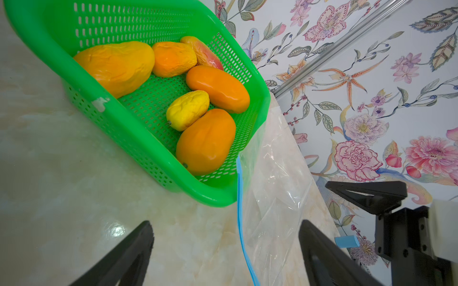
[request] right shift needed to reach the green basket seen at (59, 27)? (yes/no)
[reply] No
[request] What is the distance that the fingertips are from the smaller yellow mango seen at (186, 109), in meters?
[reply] About 0.179 meters straight-line.
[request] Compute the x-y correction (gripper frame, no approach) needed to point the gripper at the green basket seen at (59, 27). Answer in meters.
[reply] Shift 0.154 meters left and 0.108 meters up.
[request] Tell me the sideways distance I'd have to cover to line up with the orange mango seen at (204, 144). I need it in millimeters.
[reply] Something like 29 millimeters left.
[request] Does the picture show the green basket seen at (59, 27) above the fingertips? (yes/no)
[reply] Yes.
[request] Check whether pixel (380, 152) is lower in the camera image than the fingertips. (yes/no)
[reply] No.
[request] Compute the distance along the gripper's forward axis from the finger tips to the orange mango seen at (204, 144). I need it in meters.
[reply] About 0.122 meters, forward only.
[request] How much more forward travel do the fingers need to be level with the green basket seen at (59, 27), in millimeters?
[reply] Around 113 millimeters forward.
